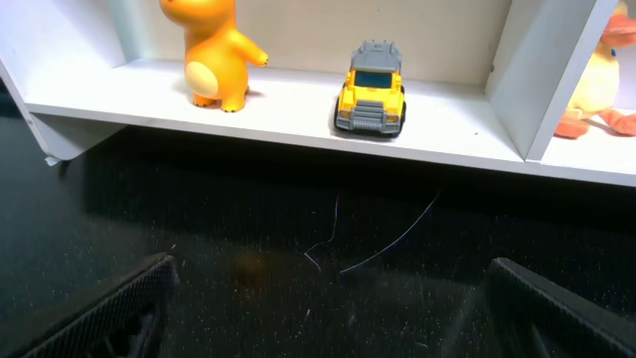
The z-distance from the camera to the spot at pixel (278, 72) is 45.8 centimeters.
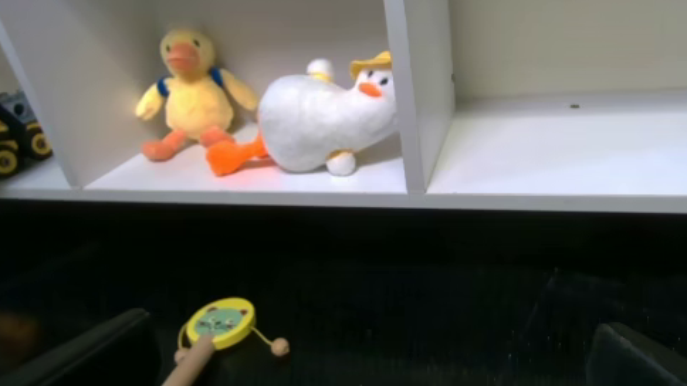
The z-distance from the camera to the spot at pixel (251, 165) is 40.9 centimeters.
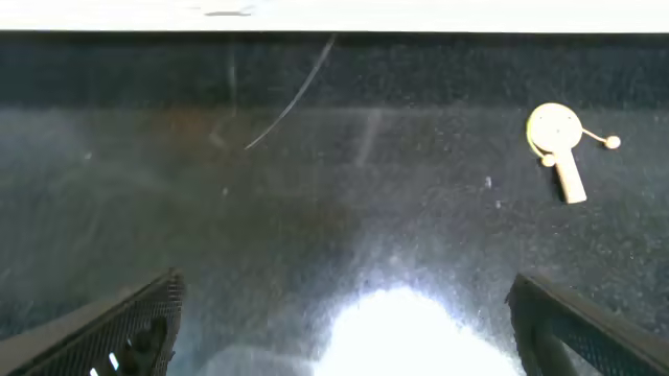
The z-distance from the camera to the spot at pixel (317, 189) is 33.1 centimeters.
